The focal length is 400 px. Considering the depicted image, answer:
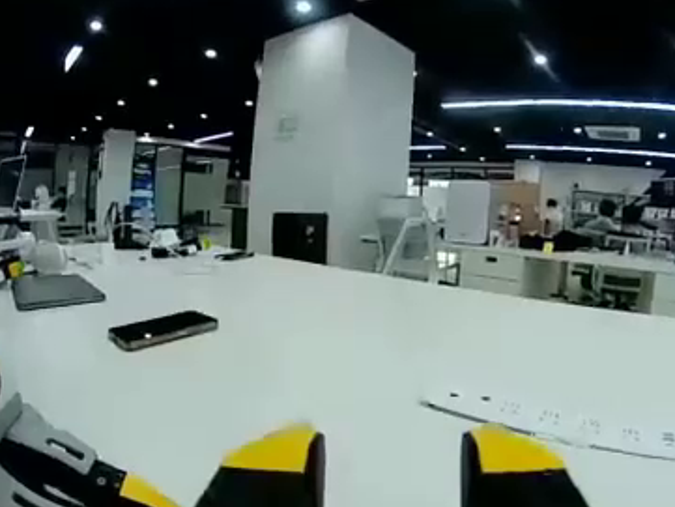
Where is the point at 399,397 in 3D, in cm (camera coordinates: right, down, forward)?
(6.0, 14.8, 38.1)

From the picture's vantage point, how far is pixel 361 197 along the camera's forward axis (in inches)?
113.32

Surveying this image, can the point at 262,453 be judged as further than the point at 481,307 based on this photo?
No

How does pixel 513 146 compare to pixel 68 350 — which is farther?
pixel 513 146

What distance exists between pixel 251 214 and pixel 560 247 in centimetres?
229.8

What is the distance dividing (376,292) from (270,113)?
8.198 feet

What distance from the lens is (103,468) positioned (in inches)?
6.98

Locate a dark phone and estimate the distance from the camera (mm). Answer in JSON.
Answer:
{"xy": [161, 330], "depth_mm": 508}

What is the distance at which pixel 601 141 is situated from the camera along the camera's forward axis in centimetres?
459.3

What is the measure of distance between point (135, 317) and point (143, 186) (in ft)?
18.42

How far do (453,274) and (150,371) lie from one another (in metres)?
2.25

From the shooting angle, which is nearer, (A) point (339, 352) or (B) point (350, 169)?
(A) point (339, 352)

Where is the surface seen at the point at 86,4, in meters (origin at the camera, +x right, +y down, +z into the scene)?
(-2.338, -2.144, 2.461)

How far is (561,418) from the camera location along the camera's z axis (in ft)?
1.03

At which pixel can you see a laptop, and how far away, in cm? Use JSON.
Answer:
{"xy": [57, 292], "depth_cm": 62.5}

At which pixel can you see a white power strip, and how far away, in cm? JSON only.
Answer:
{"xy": [571, 423], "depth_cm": 30.0}

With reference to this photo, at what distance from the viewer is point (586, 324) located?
610 mm

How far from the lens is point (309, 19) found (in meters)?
3.03

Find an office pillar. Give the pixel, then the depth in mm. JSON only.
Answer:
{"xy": [328, 139], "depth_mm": 2652}

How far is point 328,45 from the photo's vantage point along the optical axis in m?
2.61

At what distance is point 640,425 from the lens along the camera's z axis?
27.0cm
